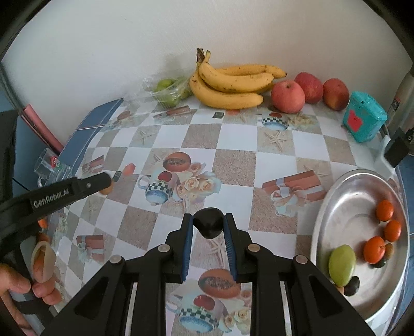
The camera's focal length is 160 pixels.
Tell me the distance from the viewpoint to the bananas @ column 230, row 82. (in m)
0.27 meters.

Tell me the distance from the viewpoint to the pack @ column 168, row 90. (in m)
0.32 meters.

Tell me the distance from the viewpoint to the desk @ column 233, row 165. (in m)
0.24 meters.

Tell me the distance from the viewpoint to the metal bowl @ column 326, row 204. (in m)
0.15 meters.

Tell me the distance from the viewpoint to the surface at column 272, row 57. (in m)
0.29 meters.

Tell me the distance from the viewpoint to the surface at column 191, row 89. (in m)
0.32 meters.

